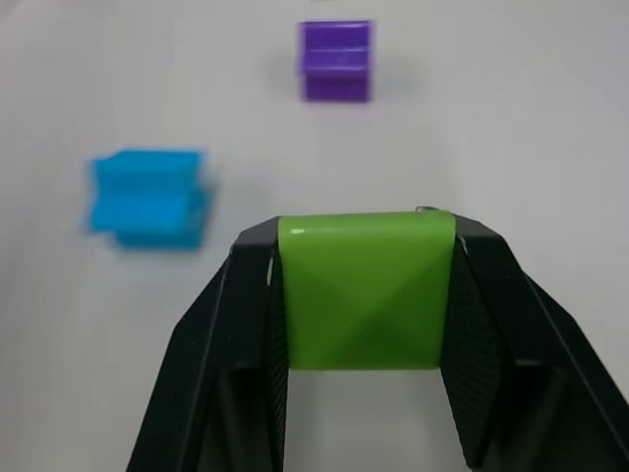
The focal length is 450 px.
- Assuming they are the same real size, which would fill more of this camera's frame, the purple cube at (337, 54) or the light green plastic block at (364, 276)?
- The light green plastic block.
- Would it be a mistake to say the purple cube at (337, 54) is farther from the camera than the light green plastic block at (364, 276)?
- No.
